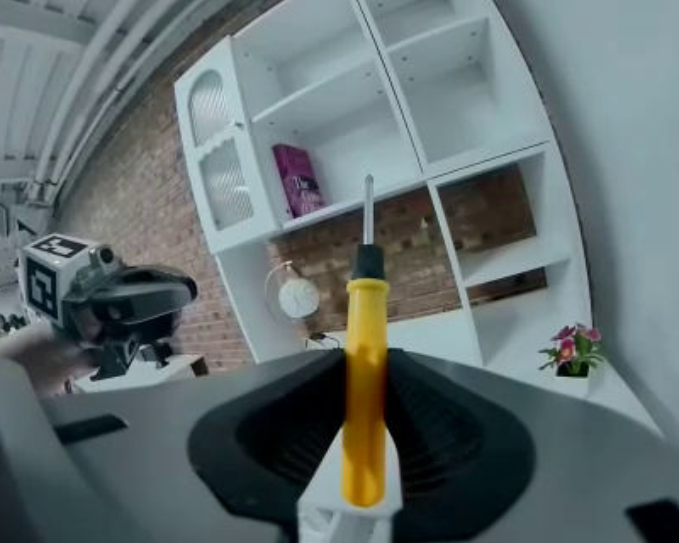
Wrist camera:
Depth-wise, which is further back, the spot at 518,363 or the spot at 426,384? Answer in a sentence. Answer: The spot at 518,363 is further.
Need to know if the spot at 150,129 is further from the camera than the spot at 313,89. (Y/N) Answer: Y
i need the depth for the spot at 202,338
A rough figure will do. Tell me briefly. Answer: Approximately 156 cm.
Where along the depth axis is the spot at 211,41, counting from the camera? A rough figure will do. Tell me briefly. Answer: About 99 cm from the camera.
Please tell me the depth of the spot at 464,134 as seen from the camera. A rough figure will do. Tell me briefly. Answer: Roughly 64 cm from the viewpoint.
